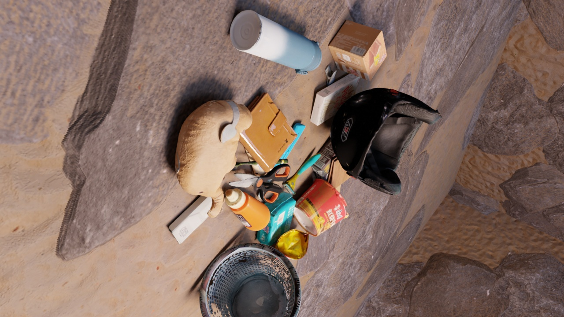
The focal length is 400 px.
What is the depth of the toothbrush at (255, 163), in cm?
84.9
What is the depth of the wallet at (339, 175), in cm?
113.1
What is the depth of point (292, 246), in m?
1.046
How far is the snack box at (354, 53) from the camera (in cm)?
91.7
